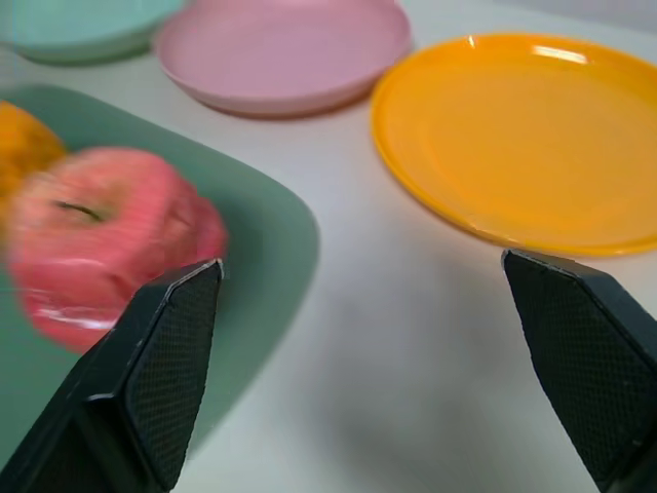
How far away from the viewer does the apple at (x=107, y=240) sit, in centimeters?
13 centimeters
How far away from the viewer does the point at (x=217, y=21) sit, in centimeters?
36 centimeters
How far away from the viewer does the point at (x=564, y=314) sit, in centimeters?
8 centimeters
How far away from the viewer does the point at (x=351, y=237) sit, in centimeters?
21 centimeters
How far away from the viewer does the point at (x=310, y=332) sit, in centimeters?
18 centimeters
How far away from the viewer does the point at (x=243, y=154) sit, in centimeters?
26 centimeters
